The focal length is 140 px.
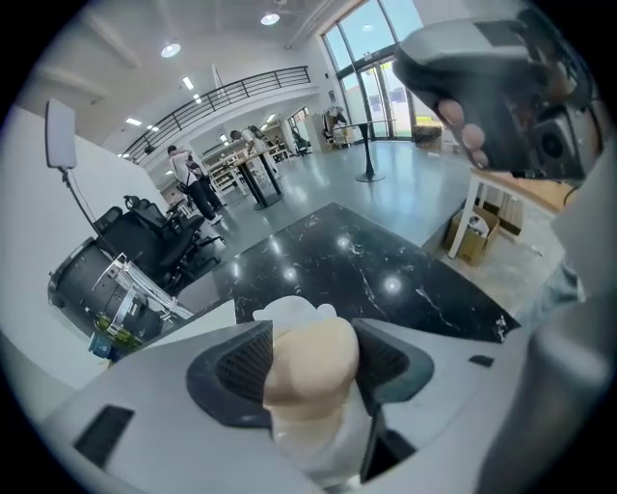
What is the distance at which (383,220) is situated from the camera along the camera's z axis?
3.881ft

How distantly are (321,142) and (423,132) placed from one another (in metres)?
3.61

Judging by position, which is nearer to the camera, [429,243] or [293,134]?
[429,243]

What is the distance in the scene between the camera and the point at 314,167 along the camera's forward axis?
325.5cm

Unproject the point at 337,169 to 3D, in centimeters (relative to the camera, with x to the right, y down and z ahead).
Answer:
(53.3, -155.5, 261.9)

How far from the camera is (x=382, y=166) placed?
211.0 centimetres

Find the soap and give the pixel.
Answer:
(310, 371)

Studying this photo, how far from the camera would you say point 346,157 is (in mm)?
3138

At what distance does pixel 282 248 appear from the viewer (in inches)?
11.42

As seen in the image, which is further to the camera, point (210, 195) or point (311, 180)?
point (210, 195)

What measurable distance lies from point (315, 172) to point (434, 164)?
2.23m

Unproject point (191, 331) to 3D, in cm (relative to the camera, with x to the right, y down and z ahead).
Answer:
(-23.3, 16.2, 21.4)

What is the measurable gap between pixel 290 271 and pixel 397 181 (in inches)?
78.37

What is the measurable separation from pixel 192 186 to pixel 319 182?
7.652 ft

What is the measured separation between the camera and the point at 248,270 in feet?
0.90

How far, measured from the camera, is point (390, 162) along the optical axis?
7.065 feet

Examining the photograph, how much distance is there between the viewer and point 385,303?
156 mm

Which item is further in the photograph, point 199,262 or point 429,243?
point 199,262
